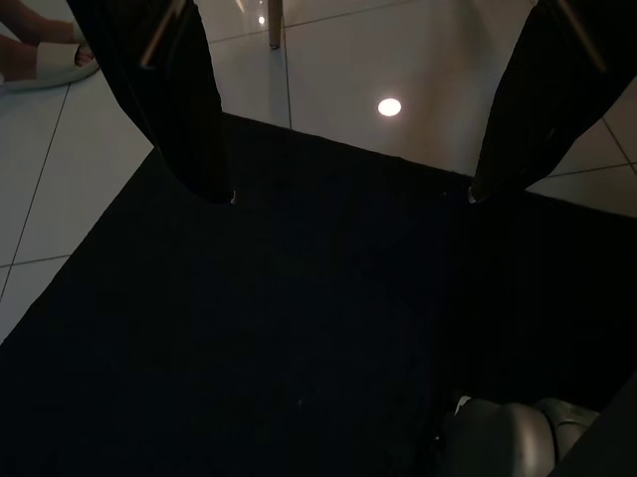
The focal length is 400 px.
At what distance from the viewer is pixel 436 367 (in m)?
0.572

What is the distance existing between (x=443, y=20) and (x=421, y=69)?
0.148 meters

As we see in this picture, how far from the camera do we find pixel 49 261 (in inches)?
28.15

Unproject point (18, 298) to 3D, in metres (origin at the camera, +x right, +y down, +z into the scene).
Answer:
(-0.512, 0.112, 0.690)

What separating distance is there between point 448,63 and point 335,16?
0.287 metres

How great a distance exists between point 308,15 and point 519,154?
0.987 metres

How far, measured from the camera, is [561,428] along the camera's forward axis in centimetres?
25.1

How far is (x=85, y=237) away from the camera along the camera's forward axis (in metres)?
0.731

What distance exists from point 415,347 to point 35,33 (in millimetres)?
1054

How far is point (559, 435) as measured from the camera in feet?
0.814

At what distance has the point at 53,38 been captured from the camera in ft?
3.084

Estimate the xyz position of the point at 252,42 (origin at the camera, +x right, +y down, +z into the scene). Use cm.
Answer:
(-15.3, -44.0, 93.0)

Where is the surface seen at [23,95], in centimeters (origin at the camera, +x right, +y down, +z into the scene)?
(-68.6, -32.0, 94.3)

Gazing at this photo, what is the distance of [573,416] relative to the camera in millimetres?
257

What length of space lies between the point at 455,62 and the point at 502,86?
836 millimetres

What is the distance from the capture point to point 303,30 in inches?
36.39

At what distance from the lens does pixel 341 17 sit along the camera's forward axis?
926 mm
